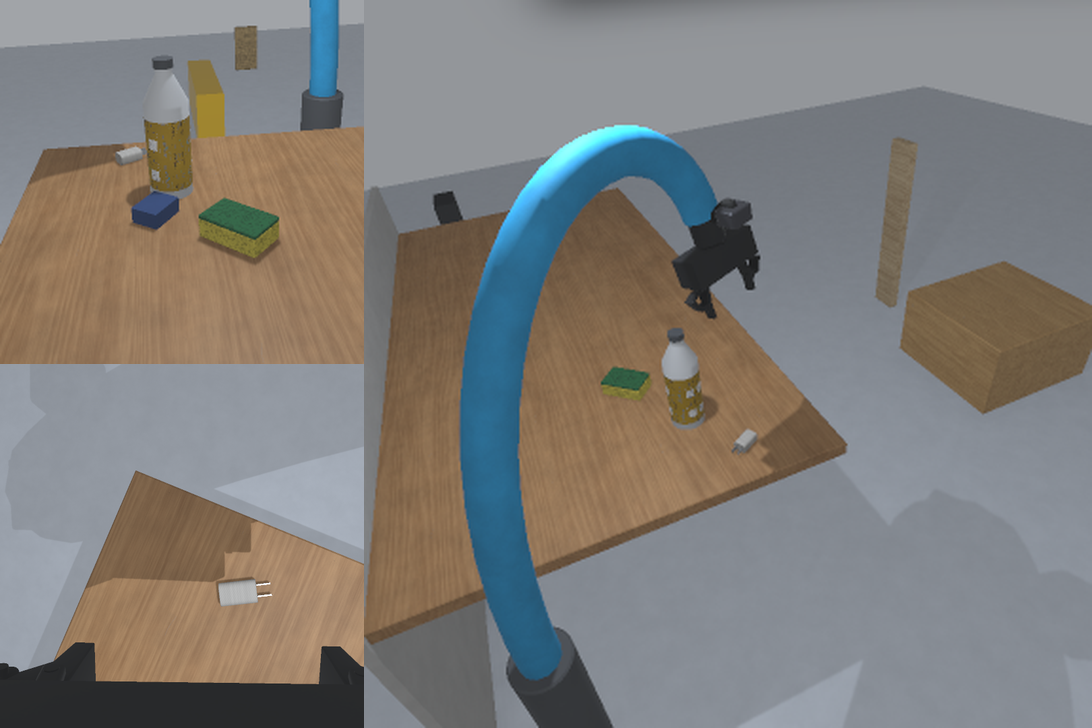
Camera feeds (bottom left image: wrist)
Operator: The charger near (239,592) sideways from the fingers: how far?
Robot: 3 centimetres right
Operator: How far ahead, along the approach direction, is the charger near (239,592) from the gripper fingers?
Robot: roughly 29 centimetres
